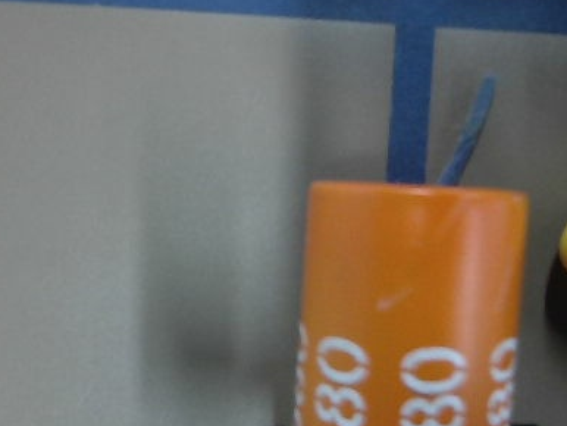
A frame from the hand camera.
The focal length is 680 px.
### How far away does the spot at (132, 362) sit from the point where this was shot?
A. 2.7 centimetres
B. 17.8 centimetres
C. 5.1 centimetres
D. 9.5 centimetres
B.

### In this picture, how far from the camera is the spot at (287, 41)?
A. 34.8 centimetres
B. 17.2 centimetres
B.

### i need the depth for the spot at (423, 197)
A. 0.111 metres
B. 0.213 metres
A.

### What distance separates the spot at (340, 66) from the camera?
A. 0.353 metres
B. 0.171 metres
B.

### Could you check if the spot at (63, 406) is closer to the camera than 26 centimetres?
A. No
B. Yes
B.

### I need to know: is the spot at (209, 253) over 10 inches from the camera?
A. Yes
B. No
B.

